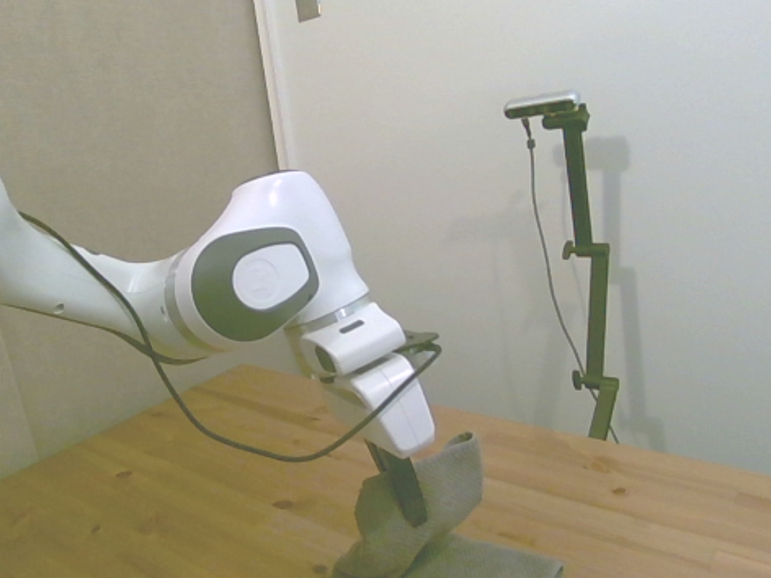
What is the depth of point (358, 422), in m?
0.596
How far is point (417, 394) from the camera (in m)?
0.517
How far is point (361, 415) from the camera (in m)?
0.573
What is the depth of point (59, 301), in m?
0.519
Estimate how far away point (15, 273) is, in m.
0.474
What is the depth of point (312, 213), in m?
0.557
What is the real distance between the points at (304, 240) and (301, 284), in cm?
4.1
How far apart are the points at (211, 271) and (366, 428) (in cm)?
20.4
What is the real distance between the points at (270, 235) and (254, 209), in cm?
3.8
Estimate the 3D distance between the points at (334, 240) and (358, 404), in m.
0.144
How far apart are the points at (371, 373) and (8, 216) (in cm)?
28.4
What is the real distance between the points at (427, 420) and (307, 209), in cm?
20.2
